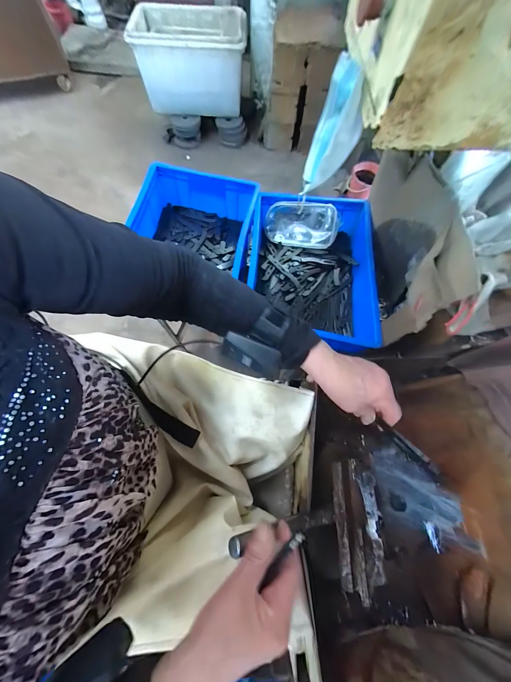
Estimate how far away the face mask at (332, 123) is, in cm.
38.6
